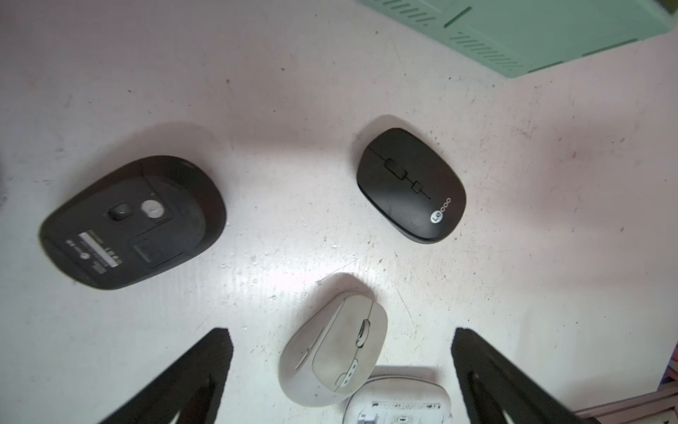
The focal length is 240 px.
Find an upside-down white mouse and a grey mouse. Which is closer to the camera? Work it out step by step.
Upside-down white mouse: at (400, 401), depth: about 21.5 cm
Grey mouse: at (333, 353), depth: about 17.4 cm
Comparison: 17.4 < 21.5
Closer to the camera: grey mouse
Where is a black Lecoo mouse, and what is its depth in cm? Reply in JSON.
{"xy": [410, 185], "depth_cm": 16.9}
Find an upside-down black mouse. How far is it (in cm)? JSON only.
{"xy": [131, 224], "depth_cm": 12.9}
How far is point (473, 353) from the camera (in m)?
0.08
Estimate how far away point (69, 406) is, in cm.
17.2
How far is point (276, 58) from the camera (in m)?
0.15
